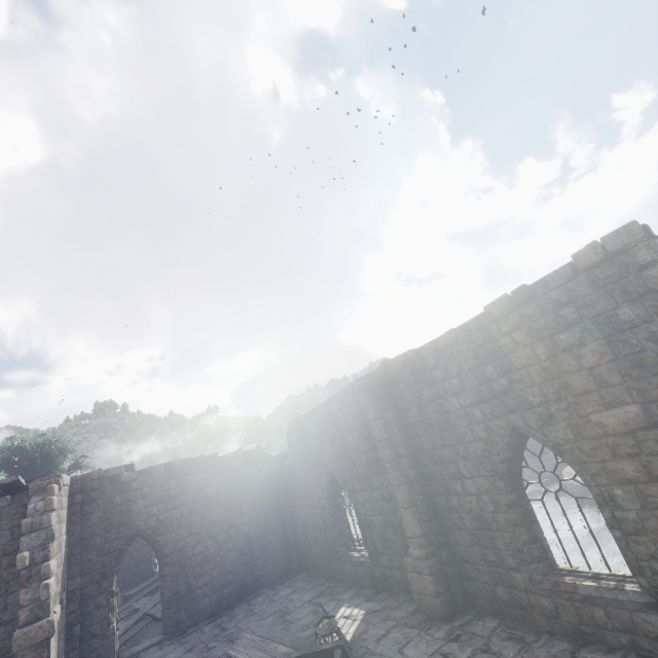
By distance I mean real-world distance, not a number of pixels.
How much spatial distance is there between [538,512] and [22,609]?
3106cm

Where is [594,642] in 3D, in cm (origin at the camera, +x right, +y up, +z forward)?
(523, -616, 647)

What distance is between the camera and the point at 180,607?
1364cm

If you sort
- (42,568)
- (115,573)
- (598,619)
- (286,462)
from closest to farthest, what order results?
(598,619), (42,568), (115,573), (286,462)

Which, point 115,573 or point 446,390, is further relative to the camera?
point 115,573

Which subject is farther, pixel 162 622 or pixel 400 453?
pixel 162 622

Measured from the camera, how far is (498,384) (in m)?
7.85

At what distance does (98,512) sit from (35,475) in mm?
28036

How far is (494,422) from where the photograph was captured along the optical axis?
7988 mm

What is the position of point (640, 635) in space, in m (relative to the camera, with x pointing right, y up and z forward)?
(5.58, -5.51, 5.91)

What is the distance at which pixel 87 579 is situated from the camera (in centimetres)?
1259

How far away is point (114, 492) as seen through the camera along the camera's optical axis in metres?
14.1

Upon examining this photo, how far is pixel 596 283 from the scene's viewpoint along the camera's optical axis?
20.4ft

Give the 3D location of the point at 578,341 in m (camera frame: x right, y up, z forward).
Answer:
(4.93, -0.25, 6.50)

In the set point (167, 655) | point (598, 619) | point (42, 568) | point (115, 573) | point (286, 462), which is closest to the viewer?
point (598, 619)

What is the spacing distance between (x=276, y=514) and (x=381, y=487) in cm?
836

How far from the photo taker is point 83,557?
12.8 metres

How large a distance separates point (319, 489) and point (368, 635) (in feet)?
19.3

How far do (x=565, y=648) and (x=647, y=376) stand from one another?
5660mm

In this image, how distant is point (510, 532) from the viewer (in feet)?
25.4

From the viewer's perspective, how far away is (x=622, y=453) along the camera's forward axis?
6000 millimetres

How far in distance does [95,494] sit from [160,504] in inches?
104
